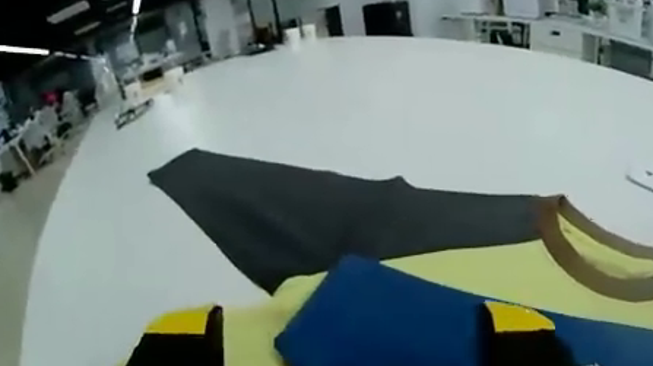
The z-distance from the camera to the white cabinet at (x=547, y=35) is 164.5 cm.
